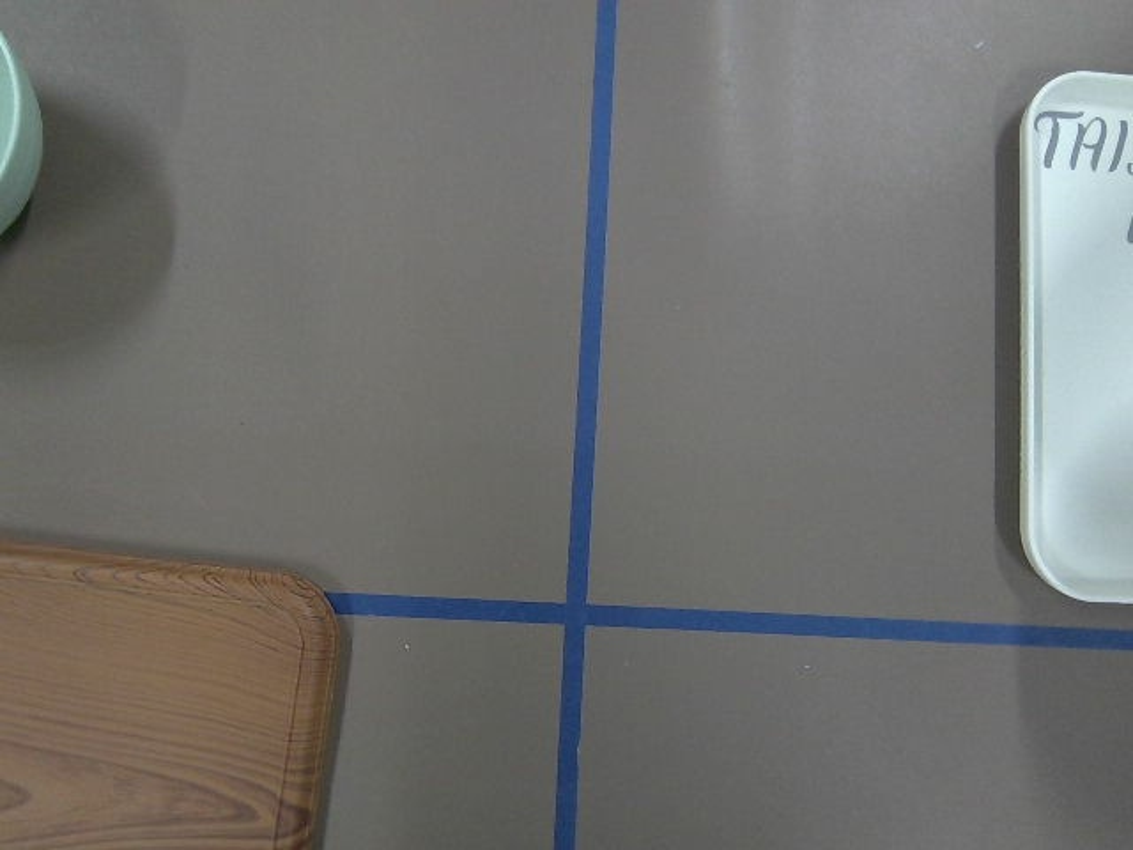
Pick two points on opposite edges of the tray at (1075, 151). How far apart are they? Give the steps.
Physical size: about 27.0 cm
Edge pixels: (1076, 73), (1076, 597)
Size in pixels = 597 - 73 = 524 px
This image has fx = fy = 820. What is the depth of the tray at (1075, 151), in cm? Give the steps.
Distance from the camera = focal length * physical size / size in pixels = 820 * 27.0 / 524 = 42.3 cm
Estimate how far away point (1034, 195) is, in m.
0.425
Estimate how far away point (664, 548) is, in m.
0.398
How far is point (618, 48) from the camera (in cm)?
42.2
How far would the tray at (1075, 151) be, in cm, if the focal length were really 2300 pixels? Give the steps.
Distance from the camera = focal length * physical size / size in pixels = 2300 * 27.0 / 524 = 118.5 cm
